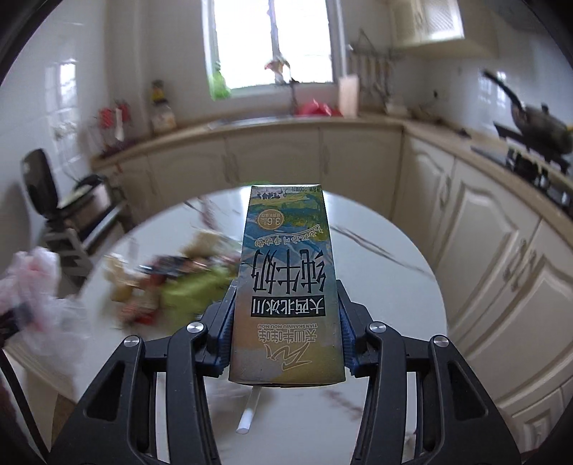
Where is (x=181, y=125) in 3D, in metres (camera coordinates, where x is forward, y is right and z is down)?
(1.336, -0.737, -0.764)

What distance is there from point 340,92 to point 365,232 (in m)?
1.20

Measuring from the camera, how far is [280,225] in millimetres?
130

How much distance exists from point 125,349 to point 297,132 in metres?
1.01

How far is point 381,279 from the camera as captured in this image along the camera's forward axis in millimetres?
269

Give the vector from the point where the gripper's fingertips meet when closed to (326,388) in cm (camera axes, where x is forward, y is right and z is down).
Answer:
(3.5, 3.7, 10.8)

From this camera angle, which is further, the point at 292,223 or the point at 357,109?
the point at 357,109

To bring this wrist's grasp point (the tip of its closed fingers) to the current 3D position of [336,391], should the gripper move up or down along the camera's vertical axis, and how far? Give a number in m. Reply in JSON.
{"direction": "down", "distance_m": 0.110}

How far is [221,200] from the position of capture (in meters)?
0.49

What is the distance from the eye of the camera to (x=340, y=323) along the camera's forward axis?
9.0cm

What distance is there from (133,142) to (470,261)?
1848 millimetres

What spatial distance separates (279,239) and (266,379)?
7.4cm

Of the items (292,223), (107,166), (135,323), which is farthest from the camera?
(107,166)

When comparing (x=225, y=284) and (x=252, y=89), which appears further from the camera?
(x=252, y=89)

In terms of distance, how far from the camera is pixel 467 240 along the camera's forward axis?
0.59m

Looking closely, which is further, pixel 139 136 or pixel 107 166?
pixel 139 136

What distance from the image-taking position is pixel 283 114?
133.3 centimetres

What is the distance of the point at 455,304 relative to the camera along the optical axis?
2.162 ft

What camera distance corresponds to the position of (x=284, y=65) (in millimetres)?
1050

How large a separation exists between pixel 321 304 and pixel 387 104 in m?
1.60

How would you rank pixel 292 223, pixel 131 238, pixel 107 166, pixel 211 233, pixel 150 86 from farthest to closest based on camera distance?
pixel 150 86, pixel 107 166, pixel 131 238, pixel 211 233, pixel 292 223

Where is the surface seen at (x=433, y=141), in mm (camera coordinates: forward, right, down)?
(708, 611, -373)

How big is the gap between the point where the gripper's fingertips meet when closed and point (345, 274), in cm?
17.4

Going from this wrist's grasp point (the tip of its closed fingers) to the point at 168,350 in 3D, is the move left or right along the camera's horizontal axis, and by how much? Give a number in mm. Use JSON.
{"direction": "left", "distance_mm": 41}

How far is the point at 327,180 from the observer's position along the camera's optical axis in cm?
107.7

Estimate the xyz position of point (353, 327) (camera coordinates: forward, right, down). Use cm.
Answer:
(7.9, 2.7, 3.8)

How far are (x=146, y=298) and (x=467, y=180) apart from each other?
91.7cm
